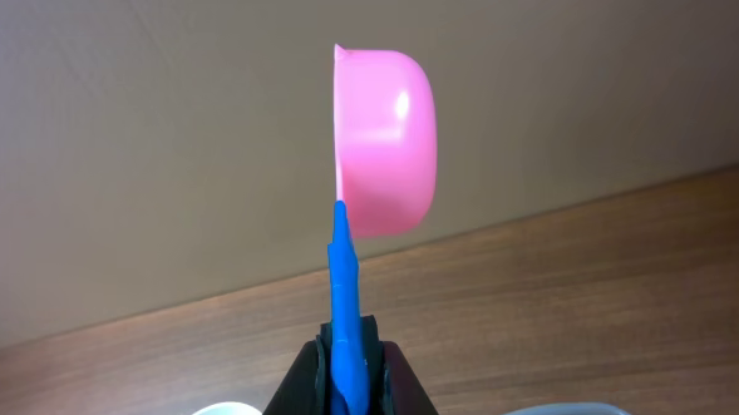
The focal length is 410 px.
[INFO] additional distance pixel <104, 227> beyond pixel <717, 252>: 8 centimeters
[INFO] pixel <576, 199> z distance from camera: 61 centimeters
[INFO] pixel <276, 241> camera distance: 63 centimeters
